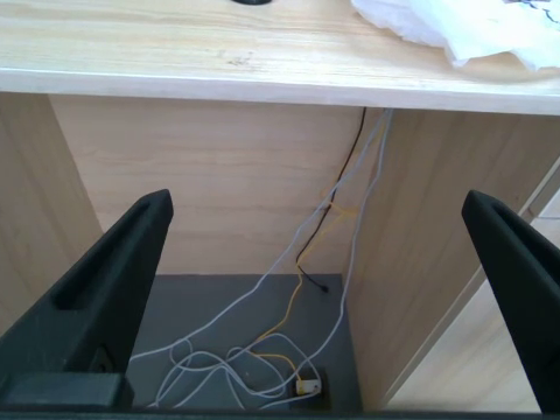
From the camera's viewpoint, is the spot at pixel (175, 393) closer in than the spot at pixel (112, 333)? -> No.
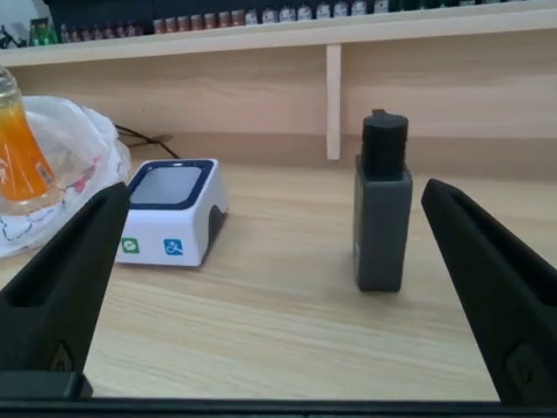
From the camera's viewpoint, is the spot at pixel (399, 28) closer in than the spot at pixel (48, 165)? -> Yes.
